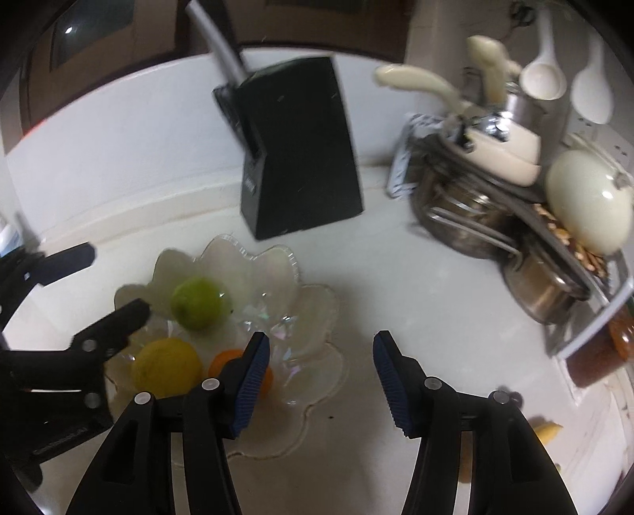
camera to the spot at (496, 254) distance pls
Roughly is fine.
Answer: Looks like 318 mm.
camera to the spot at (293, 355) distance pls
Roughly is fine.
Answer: Looks like 182 mm.
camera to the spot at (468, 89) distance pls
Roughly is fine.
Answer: Looks like 230 mm.
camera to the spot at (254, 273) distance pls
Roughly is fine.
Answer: Looks like 221 mm.
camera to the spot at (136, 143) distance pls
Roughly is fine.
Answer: Looks like 237 mm.
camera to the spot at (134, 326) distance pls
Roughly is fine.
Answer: Looks like 103 mm.
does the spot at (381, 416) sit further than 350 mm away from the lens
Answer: no
